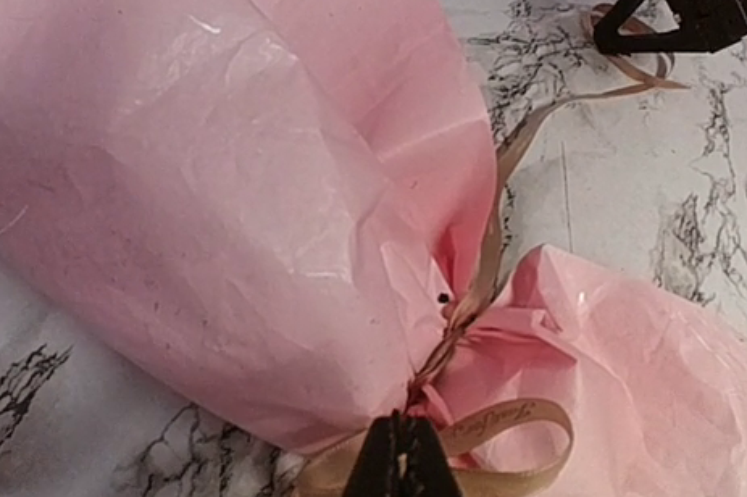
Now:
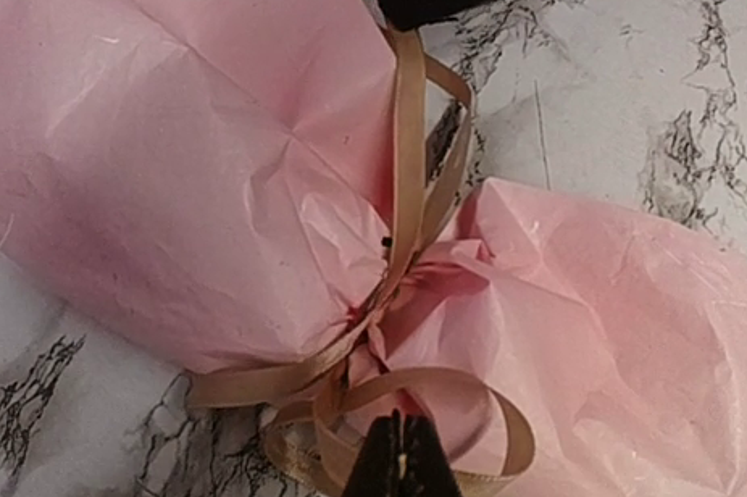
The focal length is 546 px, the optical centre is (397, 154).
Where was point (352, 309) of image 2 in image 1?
[415, 369]
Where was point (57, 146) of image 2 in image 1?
[117, 144]
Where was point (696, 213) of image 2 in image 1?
[697, 296]
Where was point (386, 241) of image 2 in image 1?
[443, 298]
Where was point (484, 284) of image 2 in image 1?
[570, 362]
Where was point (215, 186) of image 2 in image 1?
[313, 228]
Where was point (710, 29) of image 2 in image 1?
[716, 117]
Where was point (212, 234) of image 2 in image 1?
[301, 283]
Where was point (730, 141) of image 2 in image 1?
[728, 230]
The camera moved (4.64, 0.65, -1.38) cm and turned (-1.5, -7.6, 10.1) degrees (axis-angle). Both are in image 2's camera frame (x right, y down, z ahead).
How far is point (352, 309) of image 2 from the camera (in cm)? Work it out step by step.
In image 1: (415, 369)
Lens distortion: too large to triangulate
Depth: about 15.3 cm
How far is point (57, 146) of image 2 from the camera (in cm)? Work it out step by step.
In image 1: (117, 144)
Lens distortion: too large to triangulate
Depth: about 12.7 cm
